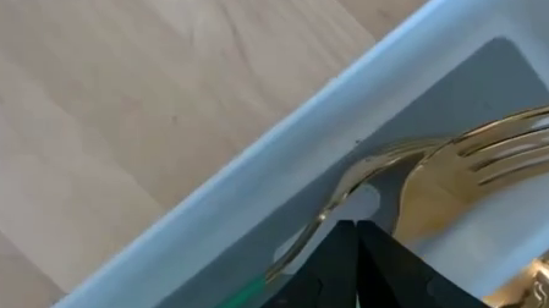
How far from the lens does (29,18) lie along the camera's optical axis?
0.489ft

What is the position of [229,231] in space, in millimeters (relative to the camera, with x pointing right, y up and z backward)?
(-15, -27, -139)

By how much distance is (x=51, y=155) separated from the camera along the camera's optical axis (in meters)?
0.15

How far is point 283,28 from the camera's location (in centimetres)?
13.9

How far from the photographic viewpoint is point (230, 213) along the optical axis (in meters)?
0.14

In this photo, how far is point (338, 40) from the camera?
137 millimetres

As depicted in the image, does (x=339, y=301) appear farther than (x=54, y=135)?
No

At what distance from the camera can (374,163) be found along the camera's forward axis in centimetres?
12.7

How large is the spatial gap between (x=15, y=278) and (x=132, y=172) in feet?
0.19

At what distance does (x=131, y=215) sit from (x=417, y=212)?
0.321 ft

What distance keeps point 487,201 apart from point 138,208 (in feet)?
0.38

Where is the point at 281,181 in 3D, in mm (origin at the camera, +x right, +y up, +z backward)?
(3, -9, -137)

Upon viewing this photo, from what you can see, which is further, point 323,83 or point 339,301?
point 323,83

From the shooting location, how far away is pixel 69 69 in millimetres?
147

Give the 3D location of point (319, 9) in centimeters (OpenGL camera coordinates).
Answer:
(1.6, 5.0, -13.8)

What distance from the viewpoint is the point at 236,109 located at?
14.1 cm

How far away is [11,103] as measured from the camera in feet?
0.49

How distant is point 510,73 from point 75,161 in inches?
6.07

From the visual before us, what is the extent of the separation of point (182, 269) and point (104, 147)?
5.1cm

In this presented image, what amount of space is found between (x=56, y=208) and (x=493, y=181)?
14.7 cm

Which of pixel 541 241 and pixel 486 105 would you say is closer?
pixel 541 241

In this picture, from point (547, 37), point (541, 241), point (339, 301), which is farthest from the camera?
point (547, 37)

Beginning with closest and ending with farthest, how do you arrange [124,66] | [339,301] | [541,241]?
[339,301], [541,241], [124,66]
